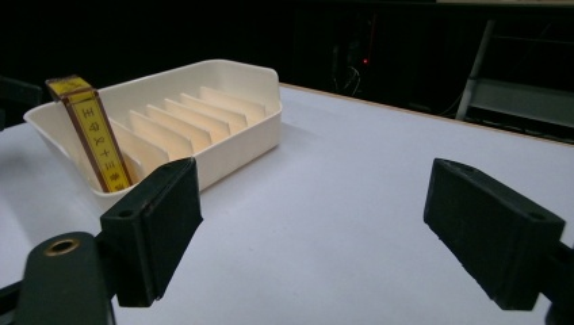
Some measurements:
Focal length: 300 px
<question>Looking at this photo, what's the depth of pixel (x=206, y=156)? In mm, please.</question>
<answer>284</answer>
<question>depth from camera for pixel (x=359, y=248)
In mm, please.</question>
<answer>242</answer>
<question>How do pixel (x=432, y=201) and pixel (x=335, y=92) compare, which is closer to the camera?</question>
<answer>pixel (x=432, y=201)</answer>
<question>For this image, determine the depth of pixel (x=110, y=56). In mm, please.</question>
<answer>1094</answer>
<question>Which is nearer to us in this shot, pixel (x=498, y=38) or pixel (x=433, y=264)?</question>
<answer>pixel (x=433, y=264)</answer>
